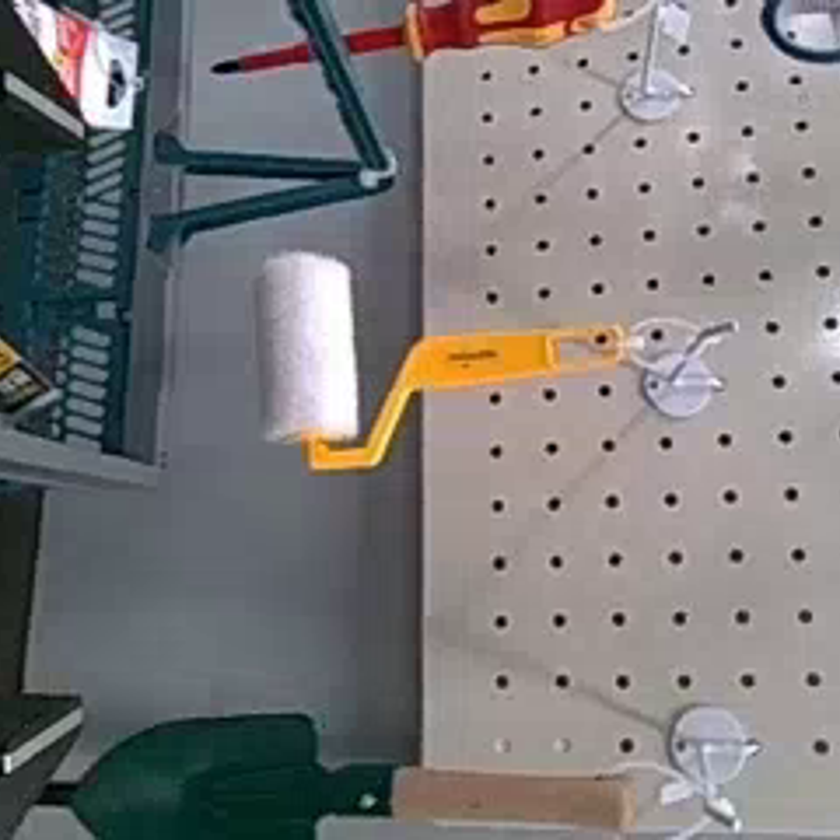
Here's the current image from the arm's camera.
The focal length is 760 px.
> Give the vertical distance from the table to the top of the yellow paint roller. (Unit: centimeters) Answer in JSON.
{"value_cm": 14.6}
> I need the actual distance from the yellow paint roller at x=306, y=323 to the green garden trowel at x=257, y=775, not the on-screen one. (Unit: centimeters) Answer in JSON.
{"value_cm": 18.0}
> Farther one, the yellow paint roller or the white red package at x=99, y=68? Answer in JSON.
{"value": "white red package"}
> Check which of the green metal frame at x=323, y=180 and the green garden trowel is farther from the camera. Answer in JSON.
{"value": "green metal frame"}
